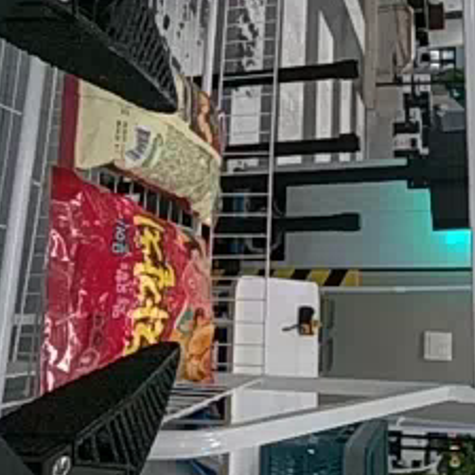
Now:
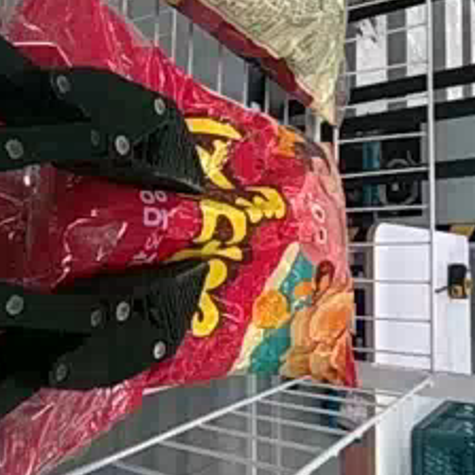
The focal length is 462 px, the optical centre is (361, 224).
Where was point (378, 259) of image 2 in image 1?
[237, 309]
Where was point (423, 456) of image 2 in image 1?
[269, 465]
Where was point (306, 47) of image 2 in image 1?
[198, 191]
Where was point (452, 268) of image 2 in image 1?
[302, 310]
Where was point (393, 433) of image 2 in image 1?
[245, 446]
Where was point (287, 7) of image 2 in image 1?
[190, 178]
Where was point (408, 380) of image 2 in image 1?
[249, 381]
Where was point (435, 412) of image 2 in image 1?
hidden
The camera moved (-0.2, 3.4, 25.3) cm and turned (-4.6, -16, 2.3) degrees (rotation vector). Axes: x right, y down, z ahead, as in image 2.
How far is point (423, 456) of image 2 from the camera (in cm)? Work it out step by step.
Match in image 1: (269, 465)
Lens distortion: small
Corrected for the turn = (269, 465) rotated by (4.6, 16, -2.3) degrees = (409, 418)
Shift in y = 418 - 456 = -38 px
Pixels from centre = 418 - 224 = 194 px
Depth = (focal length · move down - pixels from centre · move ahead) / shift = (462 · 3.4 - 194 · 25.3) / (-38) = (1570.8 - 4908.2) / (-38) = -3337.4 / (-38) = 87.8 cm
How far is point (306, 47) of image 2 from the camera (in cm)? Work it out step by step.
Match in image 1: (198, 191)
Lens distortion: small
Corrected for the turn = (198, 191) rotated by (4.6, 16, -2.3) degrees = (331, 160)
Shift in y = 160 - 47 = 113 px
Pixels from centre = 160 - 224 = -64 px
Depth = (focal length · move down - pixels from centre · move ahead) / shift = (462 · 3.4 - (-64) · 25.3) / 113 = (1570.8 - (-1619.2)) / 113 = 3190 / 113 = 28.2 cm
